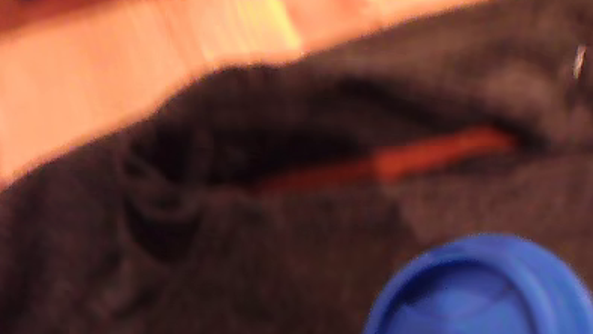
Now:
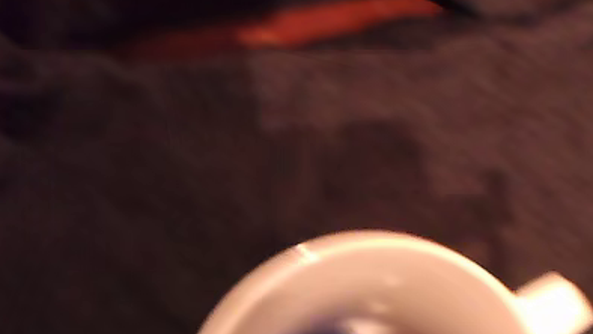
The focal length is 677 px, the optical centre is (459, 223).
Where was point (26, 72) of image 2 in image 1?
[176, 205]
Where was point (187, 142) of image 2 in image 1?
[301, 258]
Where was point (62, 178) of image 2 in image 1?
[198, 291]
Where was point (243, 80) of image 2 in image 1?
[348, 206]
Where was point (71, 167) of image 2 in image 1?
[206, 282]
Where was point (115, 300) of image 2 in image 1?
out of view
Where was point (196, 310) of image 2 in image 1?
out of view
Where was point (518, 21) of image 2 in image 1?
[588, 149]
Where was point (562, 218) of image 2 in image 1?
out of view
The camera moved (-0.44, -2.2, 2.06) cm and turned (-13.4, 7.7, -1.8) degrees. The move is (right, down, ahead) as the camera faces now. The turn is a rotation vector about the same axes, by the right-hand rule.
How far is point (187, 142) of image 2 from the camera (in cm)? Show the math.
In image 1: (301, 258)
Lens distortion: small
With the camera's turn undone = (301, 258) rotated by (13.4, -7.7, 1.8) degrees = (199, 89)
Disparity in y = 89 - 142 = -53 px
Pixels from centre = 89 - 223 = -134 px
Depth = (focal length · move down - pixels from centre · move ahead) / disparity = (677 · (-2.2) - (-134) · 2.06) / (-53) = (-1489.4 - (-276.04)) / (-53) = -1213.36 / (-53) = 22.9 cm
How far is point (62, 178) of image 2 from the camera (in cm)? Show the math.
In image 1: (198, 291)
Lens distortion: small
With the camera's turn undone = (198, 291) rotated by (13.4, -7.7, 1.8) degrees = (85, 121)
Disparity in y = 121 - 178 = -57 px
Pixels from centre = 121 - 223 = -102 px
Depth = (focal length · move down - pixels from centre · move ahead) / disparity = (677 · (-2.2) - (-102) · 2.06) / (-57) = (-1489.4 - (-210.12)) / (-57) = -1279.28 / (-57) = 22.4 cm
